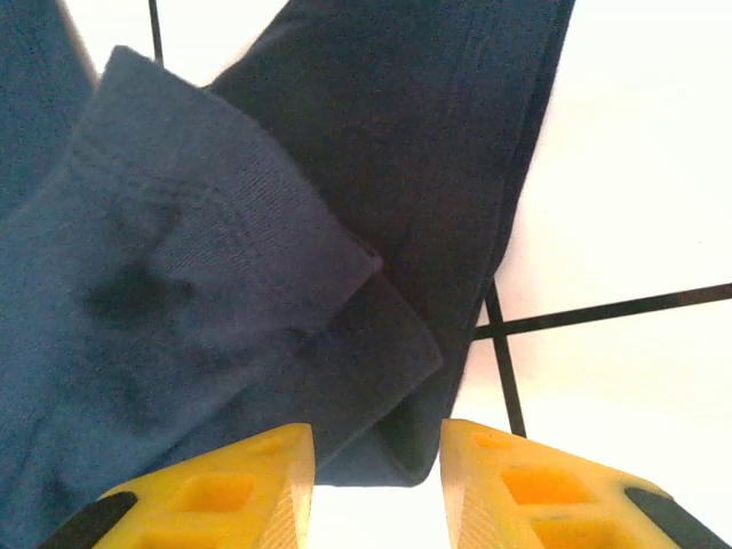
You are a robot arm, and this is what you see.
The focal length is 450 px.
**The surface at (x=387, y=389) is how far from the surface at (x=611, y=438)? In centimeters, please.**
6.1 cm

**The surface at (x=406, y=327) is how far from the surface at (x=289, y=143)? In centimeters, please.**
7.1 cm

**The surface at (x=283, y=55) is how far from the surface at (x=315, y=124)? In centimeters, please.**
2.7 cm

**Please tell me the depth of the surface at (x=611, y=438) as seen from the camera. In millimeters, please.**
118 mm

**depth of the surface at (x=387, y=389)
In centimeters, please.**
13.0 cm

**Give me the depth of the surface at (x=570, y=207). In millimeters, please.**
126 mm

